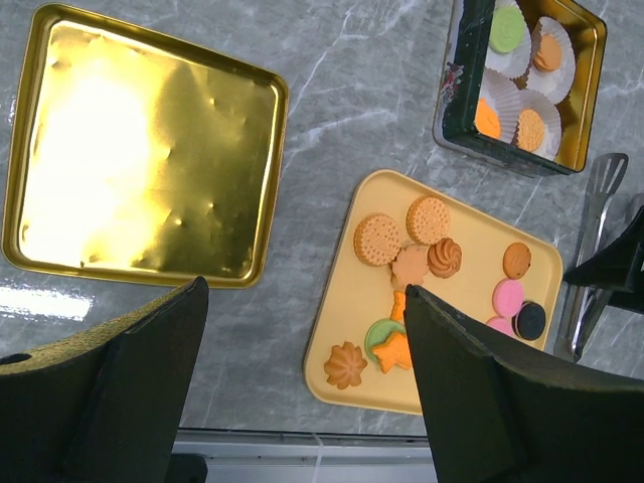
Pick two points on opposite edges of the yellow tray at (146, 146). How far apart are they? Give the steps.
Actual span ≈ 18.0 cm
Opposite edges: (130, 280), (161, 34)
Span in the image = sqrt((161 - 130)^2 + (280 - 34)^2) = 248 px
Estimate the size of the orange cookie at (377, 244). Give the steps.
Actual span ≈ 4.8 cm
Opposite edges: (377, 213), (377, 266)
Span in the image = 266 - 213 = 53 px
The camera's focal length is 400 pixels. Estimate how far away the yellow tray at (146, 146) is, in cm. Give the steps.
Distance = focal length * actual span / span in the image = 400 * 18.0 / 248 = 29.0 cm
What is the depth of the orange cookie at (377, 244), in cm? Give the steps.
Distance = focal length * actual span / span in the image = 400 * 4.8 / 53 = 36.2 cm
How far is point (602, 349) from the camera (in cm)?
55.3
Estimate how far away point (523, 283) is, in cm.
46.8
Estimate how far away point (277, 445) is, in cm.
34.9
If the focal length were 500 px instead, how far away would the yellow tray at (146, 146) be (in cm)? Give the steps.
Distance = focal length * actual span / span in the image = 500 * 18.0 / 248 = 36.3 cm
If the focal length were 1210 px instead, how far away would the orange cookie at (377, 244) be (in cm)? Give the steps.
Distance = focal length * actual span / span in the image = 1210 * 4.8 / 53 = 109.6 cm
